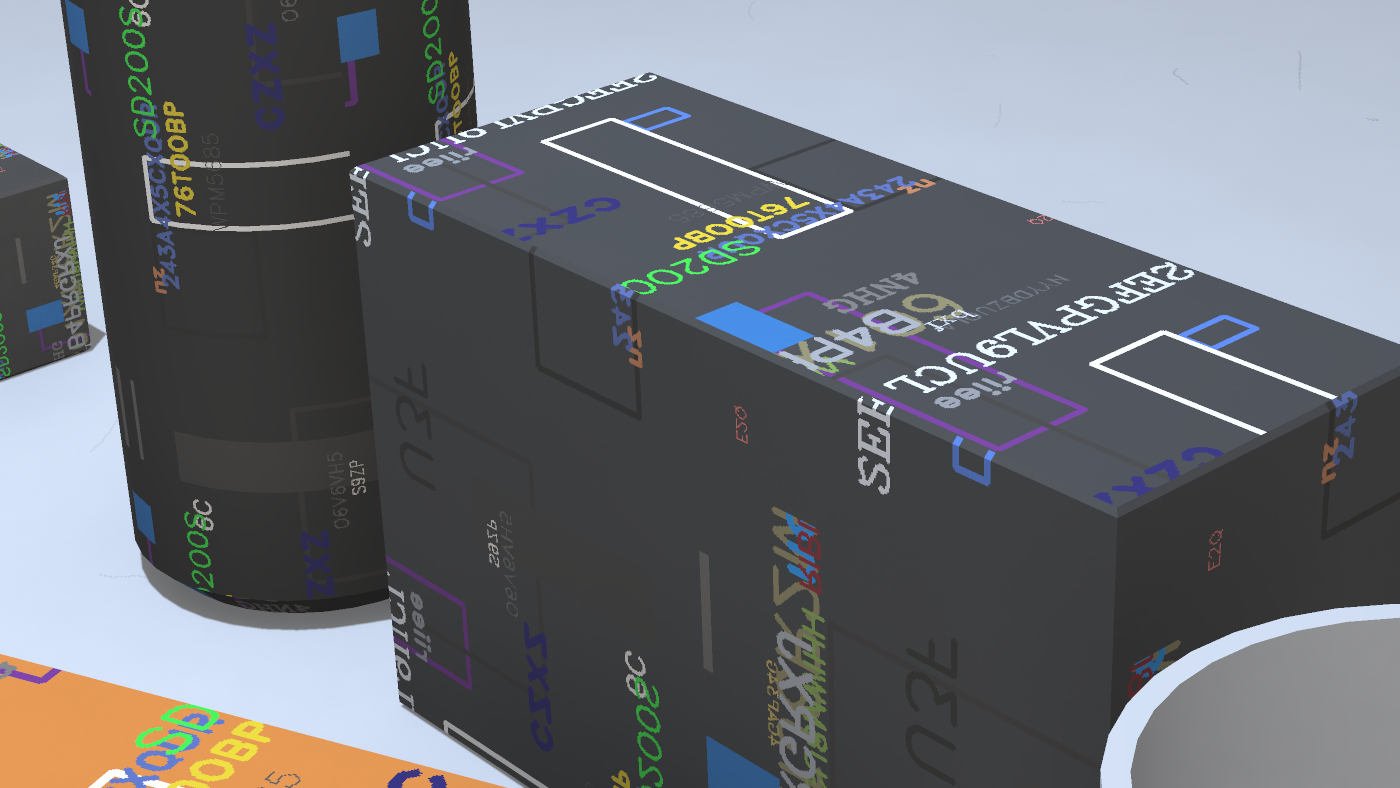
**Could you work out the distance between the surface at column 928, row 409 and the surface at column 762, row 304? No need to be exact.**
0.04 m

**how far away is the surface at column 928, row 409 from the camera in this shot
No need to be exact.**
0.35 m

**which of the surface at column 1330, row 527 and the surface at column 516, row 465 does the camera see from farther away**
The surface at column 516, row 465

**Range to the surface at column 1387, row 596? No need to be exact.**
0.37 m

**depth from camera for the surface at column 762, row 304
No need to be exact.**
0.38 m

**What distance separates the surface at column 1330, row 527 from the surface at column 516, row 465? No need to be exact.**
0.12 m

